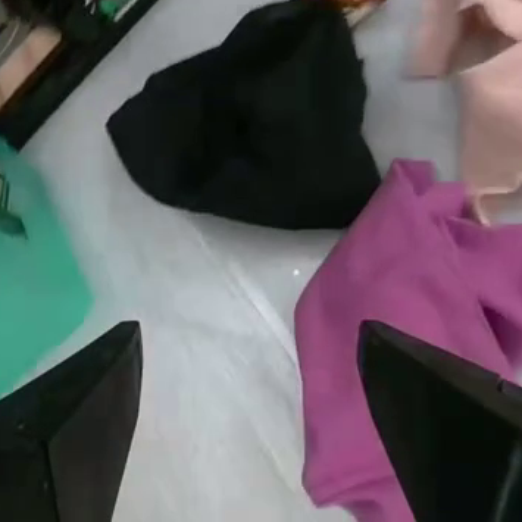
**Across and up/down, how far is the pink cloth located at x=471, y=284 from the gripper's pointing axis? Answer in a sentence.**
It's 14.1 centimeters to the right and 5.5 centimeters down in the gripper's frame.

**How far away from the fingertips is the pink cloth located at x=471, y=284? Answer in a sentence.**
The gap is 22.0 centimeters.

